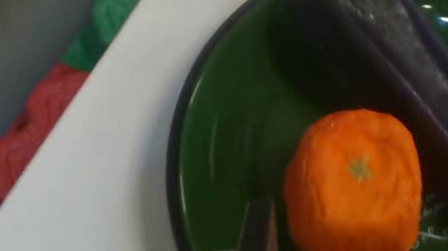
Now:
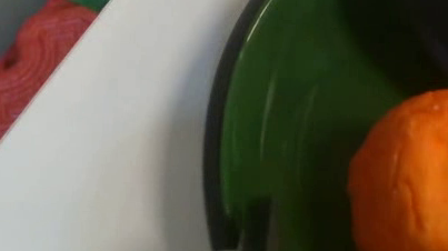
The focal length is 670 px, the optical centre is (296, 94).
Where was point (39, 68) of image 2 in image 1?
[47, 127]
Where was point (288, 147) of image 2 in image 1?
[236, 166]
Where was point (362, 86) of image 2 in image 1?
[293, 115]
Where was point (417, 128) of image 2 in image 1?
[318, 141]
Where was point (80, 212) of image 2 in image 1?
[80, 229]
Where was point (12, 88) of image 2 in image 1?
[26, 146]
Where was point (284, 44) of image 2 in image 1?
[226, 89]
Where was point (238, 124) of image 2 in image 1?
[192, 151]
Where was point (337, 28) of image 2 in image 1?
[270, 72]
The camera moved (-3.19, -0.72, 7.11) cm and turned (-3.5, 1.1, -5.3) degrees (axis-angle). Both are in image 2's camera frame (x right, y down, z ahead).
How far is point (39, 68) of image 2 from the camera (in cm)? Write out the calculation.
Same point in image 1: (47, 127)
Lens distortion: small
Without the rotation = (47, 127) rotated by (3.5, -1.1, 5.3) degrees = (32, 62)
Parallax in x = 32 - 39 = -7 px, too small to triangulate
Estimated depth ~ 44.1 cm
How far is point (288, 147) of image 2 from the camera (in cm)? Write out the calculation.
Same point in image 1: (236, 166)
Lens distortion: small
Without the rotation = (236, 166) rotated by (3.5, -1.1, 5.3) degrees = (219, 119)
Parallax in x = 219 - 288 = -69 px
Pixels from centre = 219 - 296 = -77 px
Depth = (focal length * move right - pixels from centre * move ahead) / parallax = (670 * (-3.19) - (-77) * 7.11) / (-69) = (-2137.3 - (-547.47)) / (-69) = -1589.83 / (-69) = 23.0 cm
